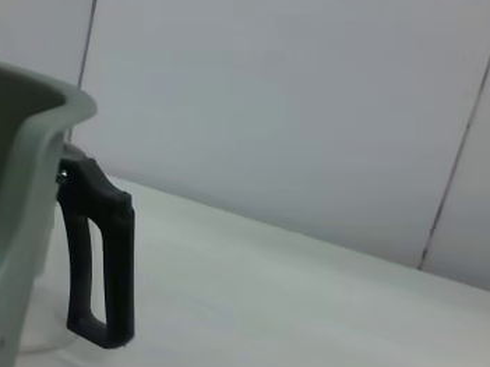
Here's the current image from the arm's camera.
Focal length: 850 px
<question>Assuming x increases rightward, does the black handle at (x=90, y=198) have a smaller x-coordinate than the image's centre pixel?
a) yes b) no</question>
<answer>a) yes</answer>
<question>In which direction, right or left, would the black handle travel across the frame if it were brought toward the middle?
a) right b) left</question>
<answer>a) right</answer>
